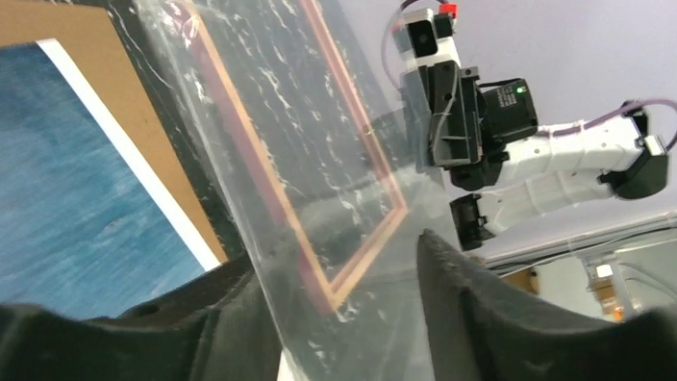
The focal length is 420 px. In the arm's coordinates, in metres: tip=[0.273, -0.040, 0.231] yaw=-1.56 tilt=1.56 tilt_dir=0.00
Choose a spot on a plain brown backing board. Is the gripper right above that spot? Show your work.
Plain brown backing board: pixel (7, 21)
Where the gripper would land: (44, 338)
Offset right in the picture ≈ -0.109 m
Offset up in the picture ≈ 0.181 m
Picture right, in the arm's axes = (cos(yaw), sin(yaw)) = (cos(-1.56), sin(-1.56)) = (0.011, -1.000)
Picture up, in the arm's axes = (-sin(yaw), cos(yaw)) = (1.000, 0.011)
Move = offset right · picture right + offset up · picture up = -0.109 · (0.011, -1.000) + 0.181 · (1.000, 0.011) = (0.180, 0.111) m
New position = tip + move = (0.273, -0.040) + (0.180, 0.111) = (0.453, 0.071) m
Distance to move = √(0.180² + 0.111²) = 0.211 m
Lined up (within 0.02 m)? 0.211 ≥ 0.02, so no
